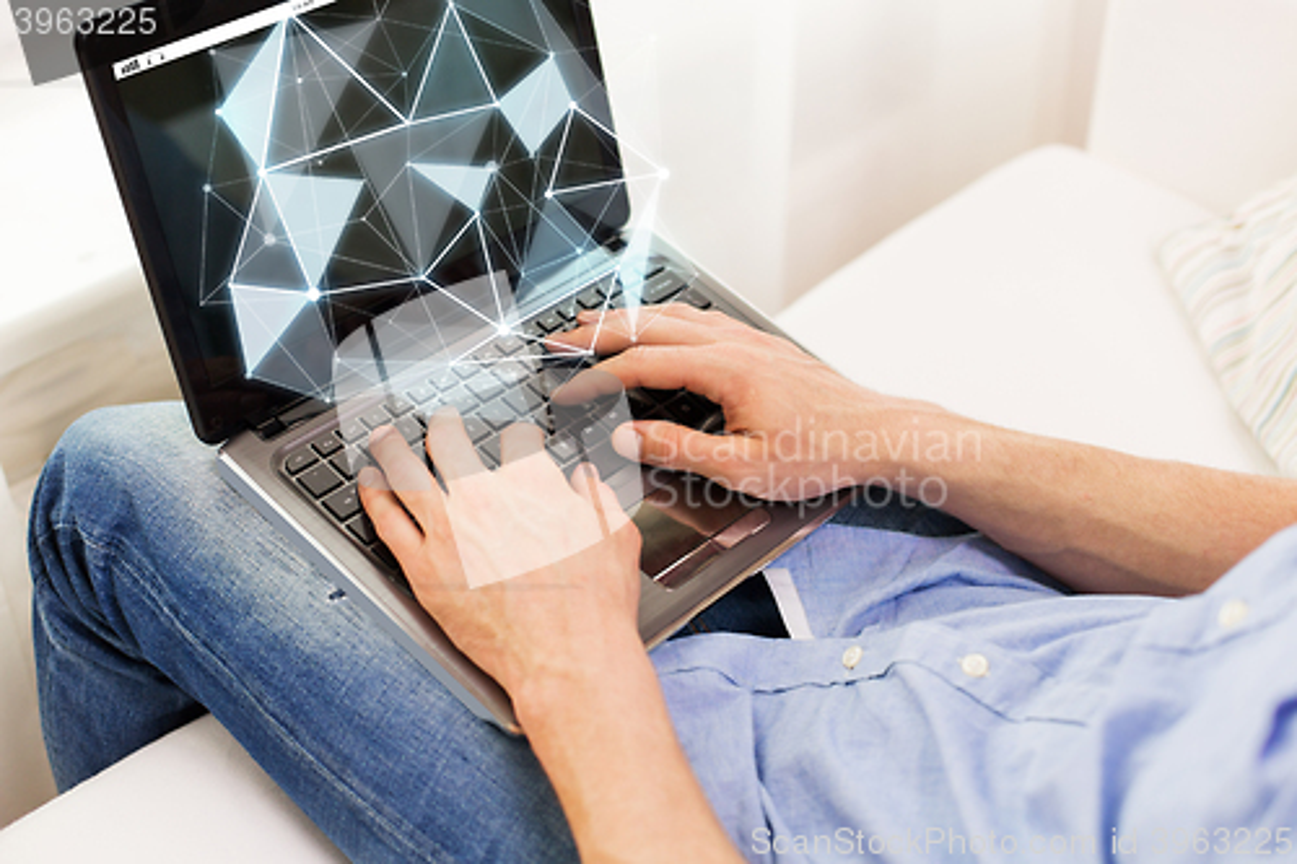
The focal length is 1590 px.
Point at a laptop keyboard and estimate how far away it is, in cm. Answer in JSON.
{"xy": [494, 408], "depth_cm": 101.6}
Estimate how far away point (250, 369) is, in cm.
97.6
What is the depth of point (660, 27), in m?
1.31
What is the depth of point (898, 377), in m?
1.24
